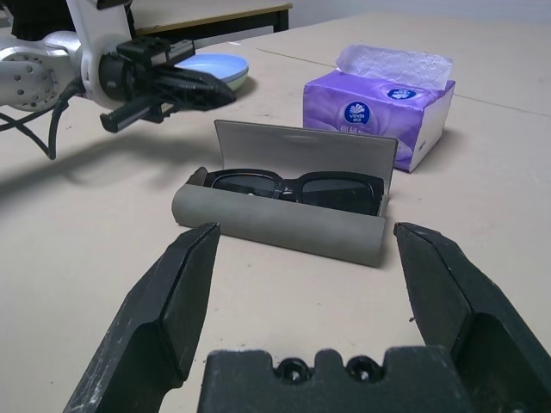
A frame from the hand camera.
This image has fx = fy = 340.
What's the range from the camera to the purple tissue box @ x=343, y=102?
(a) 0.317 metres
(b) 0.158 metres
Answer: (a) 0.317 metres
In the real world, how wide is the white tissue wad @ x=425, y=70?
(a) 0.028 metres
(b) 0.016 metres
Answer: (a) 0.028 metres
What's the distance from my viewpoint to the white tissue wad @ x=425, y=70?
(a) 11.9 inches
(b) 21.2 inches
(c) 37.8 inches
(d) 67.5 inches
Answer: (a) 11.9 inches
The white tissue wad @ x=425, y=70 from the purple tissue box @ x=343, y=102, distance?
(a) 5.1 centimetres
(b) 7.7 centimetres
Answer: (b) 7.7 centimetres
